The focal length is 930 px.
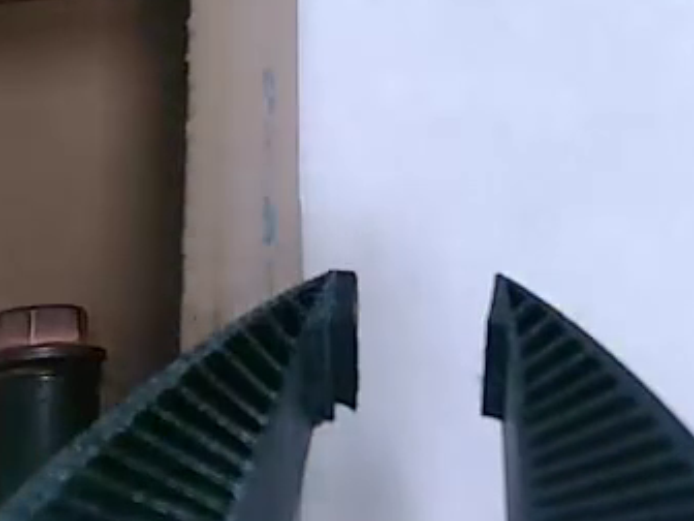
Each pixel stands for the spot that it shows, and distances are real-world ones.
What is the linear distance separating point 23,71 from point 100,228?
39 millimetres

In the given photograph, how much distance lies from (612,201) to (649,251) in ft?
0.04

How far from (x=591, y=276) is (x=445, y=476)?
0.141 feet

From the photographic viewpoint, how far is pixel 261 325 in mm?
122

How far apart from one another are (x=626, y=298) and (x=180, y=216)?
0.275 feet

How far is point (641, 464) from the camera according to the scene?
9.4 centimetres

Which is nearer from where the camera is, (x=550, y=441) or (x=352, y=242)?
(x=550, y=441)

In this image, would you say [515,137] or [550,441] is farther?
[515,137]

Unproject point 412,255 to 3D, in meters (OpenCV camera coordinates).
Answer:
(0.012, -0.001, 0.171)

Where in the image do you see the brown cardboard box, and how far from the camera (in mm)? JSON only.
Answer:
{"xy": [244, 29], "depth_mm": 144}

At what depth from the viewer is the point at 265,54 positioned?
156mm

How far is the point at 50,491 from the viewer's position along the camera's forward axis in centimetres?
9.4

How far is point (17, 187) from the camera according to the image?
0.19m

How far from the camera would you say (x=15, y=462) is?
161mm

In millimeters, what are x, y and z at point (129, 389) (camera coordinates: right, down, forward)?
(-39, 23, 174)

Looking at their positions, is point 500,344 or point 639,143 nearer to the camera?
point 500,344

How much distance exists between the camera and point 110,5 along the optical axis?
19.3 cm

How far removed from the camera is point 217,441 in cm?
10.2
